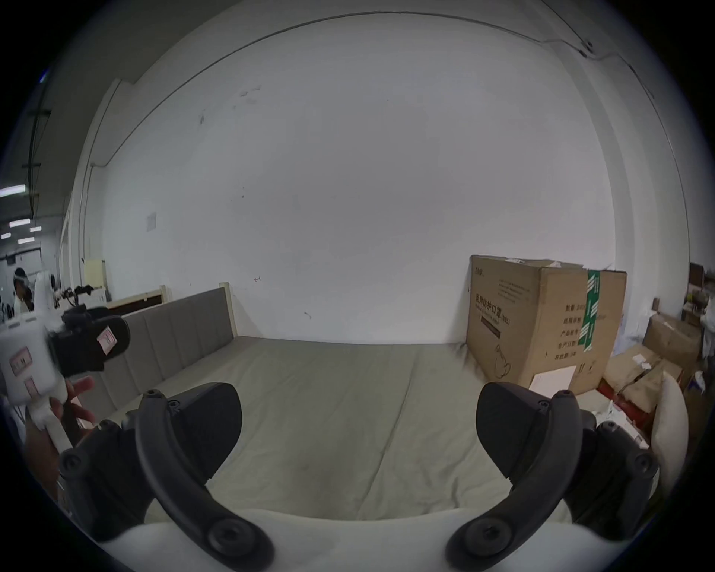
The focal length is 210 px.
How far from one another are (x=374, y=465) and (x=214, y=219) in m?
1.617

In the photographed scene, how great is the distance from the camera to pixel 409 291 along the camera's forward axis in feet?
3.613

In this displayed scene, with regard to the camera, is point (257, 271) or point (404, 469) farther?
point (257, 271)

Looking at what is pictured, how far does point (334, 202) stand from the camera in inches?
42.41

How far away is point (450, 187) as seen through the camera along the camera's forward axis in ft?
3.158

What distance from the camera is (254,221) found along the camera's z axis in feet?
3.837

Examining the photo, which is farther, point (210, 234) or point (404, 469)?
point (210, 234)

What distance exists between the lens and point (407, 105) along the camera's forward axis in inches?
35.29

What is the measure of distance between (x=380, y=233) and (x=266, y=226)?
680 millimetres

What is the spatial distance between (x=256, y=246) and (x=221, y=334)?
2.018ft

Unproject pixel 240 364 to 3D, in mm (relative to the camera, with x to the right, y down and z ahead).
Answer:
(-604, 401, 935)

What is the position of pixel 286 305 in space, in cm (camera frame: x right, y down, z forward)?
(-43.0, 11.6, 123.0)

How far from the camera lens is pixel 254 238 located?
1190 mm

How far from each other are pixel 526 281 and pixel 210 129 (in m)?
2.195

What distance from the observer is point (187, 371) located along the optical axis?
0.805m

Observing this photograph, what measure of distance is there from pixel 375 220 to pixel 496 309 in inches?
28.34

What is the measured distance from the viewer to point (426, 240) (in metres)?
1.041

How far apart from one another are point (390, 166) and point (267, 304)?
1079 millimetres

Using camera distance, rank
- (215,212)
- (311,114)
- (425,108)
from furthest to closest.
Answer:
(215,212)
(311,114)
(425,108)

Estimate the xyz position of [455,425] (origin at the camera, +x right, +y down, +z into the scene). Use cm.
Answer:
(30.8, 43.3, 52.2)

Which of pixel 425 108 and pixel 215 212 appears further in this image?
pixel 215 212

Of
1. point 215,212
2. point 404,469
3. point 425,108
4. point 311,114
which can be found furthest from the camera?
point 215,212

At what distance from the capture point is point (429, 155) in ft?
3.101
